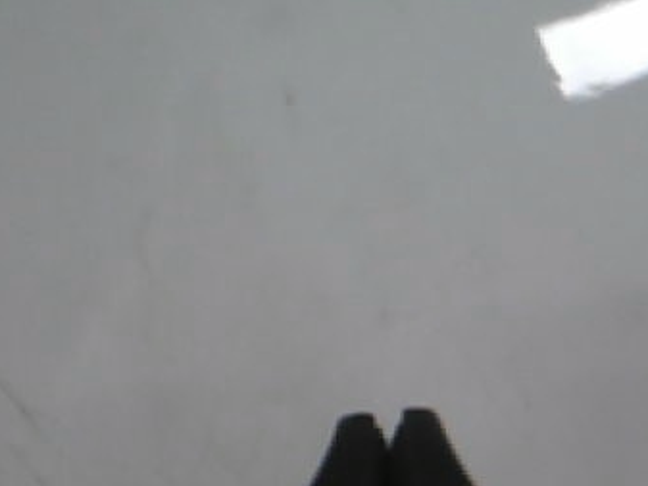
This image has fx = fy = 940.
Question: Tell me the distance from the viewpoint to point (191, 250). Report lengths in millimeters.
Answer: Maybe 302 mm.

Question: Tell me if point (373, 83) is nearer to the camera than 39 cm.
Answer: Yes.

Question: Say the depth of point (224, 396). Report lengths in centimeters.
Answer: That's 28 cm.

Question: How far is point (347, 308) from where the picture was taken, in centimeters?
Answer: Around 27 cm.

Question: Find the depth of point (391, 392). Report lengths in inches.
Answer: Roughly 10 in.

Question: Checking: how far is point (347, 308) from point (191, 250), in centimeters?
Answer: Roughly 6 cm in a straight line.

